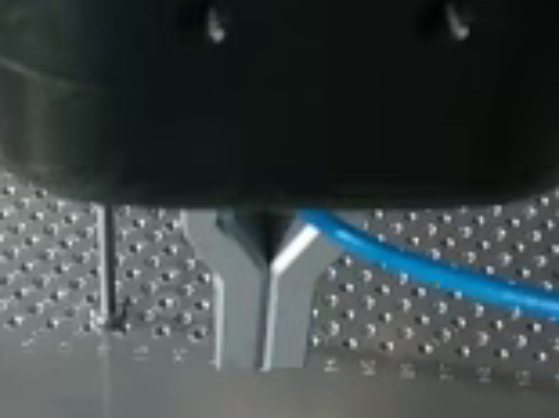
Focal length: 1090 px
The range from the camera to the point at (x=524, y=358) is 59.4 cm.
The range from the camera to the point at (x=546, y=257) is 65.0 cm.
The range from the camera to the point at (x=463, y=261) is 64.3 cm.
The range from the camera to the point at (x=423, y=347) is 59.3 cm.
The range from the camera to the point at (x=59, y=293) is 59.3 cm.
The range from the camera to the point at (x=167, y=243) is 63.0 cm.
